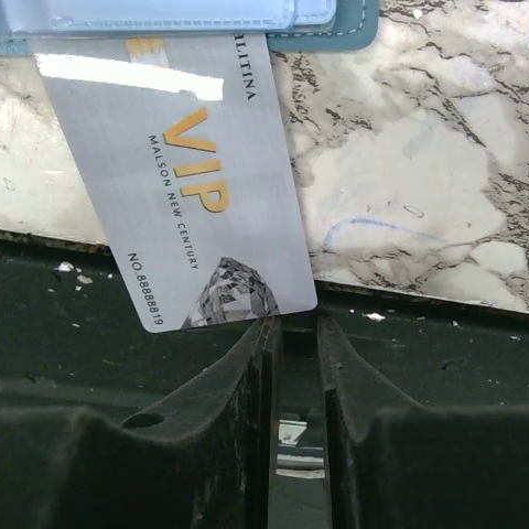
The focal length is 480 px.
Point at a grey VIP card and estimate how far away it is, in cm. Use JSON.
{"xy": [168, 110], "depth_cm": 11.7}
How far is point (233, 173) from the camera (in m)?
0.124
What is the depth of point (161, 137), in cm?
12.0
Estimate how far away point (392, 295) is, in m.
0.148
